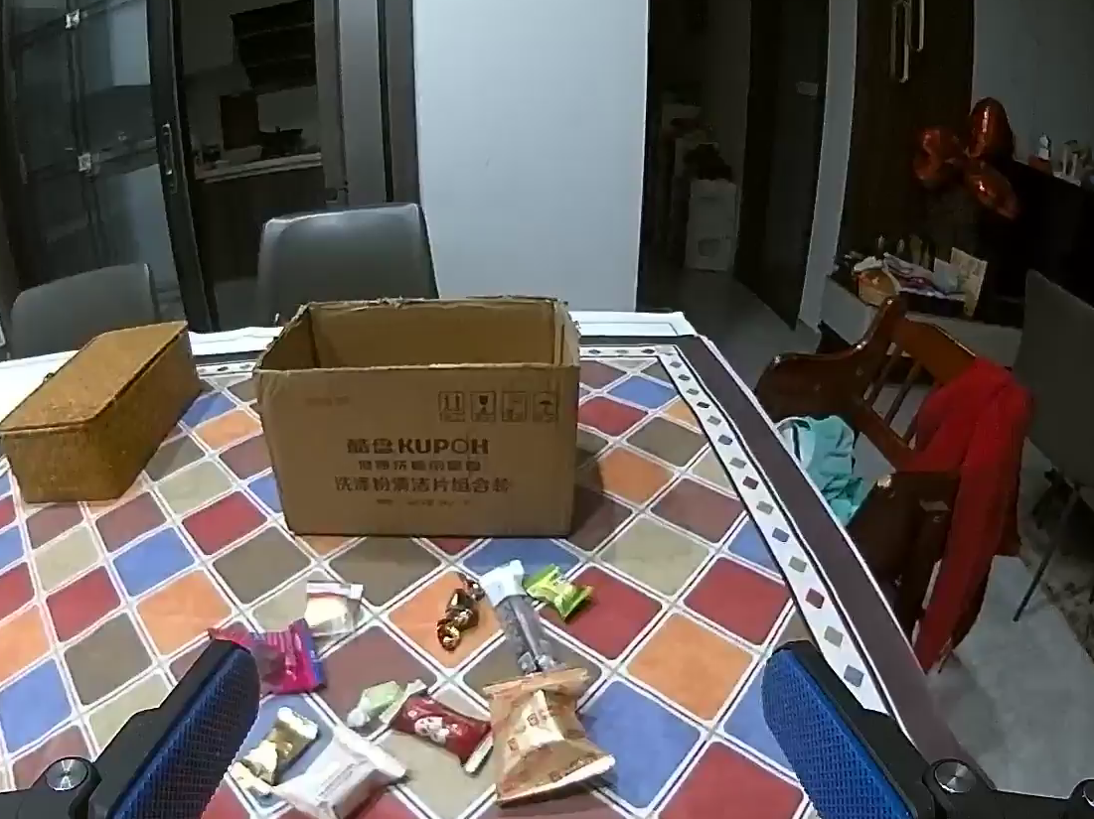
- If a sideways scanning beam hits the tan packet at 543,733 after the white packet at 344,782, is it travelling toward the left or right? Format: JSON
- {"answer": "right"}
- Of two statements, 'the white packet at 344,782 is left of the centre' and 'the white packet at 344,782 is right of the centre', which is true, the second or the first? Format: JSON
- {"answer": "the first"}
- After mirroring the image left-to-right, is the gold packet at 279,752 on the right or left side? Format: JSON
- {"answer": "right"}
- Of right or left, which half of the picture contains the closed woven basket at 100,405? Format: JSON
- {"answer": "left"}
